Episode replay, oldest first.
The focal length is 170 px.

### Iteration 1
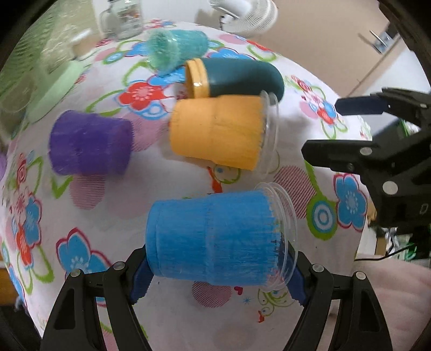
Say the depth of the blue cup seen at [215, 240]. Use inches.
The depth is 3.2 in.
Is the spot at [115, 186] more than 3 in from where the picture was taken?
Yes
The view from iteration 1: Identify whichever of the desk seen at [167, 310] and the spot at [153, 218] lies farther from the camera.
The more distant is the desk seen at [167, 310].

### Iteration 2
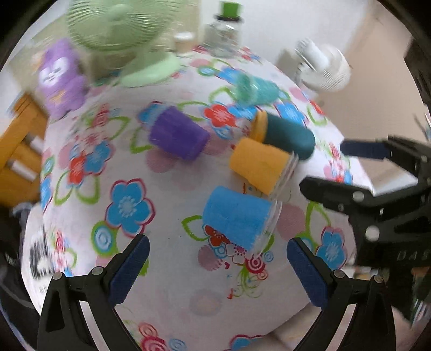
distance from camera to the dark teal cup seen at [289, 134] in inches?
Estimated at 9.1 in.
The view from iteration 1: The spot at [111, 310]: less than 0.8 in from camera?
No
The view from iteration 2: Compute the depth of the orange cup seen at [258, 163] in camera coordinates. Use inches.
It's 8.2 in away.
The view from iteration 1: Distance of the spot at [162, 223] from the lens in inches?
Around 3.4 in.
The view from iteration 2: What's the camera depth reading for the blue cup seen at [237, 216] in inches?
The blue cup seen at [237, 216] sits about 6.9 in away.
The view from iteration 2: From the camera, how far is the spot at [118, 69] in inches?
About 11.9 in from the camera.
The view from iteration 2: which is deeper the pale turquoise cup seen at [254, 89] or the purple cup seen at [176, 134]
The pale turquoise cup is the farther one.
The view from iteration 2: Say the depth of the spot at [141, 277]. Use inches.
7.7 in, roughly.
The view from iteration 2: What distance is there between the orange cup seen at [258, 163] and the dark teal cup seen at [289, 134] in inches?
I get 3.3 in.
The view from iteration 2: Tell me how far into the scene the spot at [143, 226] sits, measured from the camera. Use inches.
Roughly 8.7 in from the viewpoint.
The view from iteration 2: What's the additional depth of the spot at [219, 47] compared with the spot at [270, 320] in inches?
Roughly 6.3 in farther from the camera.
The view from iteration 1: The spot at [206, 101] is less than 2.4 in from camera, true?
No
